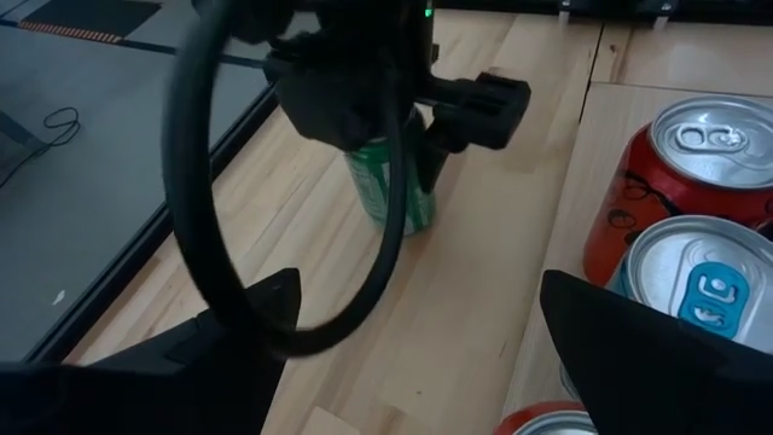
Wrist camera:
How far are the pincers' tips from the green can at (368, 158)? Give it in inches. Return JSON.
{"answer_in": 7}
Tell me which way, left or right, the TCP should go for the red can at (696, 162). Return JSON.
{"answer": "right"}
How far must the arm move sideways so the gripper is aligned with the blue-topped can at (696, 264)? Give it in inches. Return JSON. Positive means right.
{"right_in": 4}
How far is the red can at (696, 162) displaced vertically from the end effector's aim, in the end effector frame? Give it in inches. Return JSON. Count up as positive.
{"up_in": 1}
